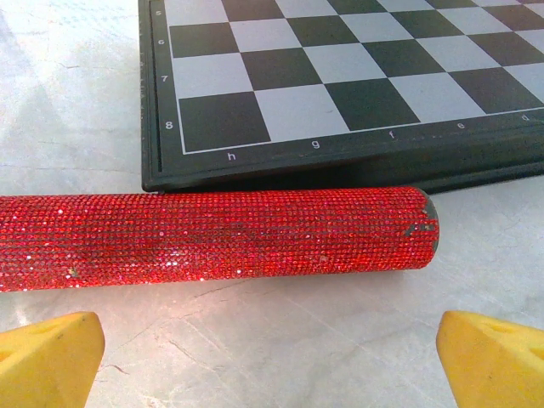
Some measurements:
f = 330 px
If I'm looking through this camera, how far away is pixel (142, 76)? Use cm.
18.2 cm from the camera.
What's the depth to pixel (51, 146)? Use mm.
204 mm or so.
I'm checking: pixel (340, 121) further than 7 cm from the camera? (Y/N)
Y
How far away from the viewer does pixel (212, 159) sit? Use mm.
147 mm or so.
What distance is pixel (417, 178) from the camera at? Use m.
0.178 m or so.
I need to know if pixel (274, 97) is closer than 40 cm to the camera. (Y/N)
Y
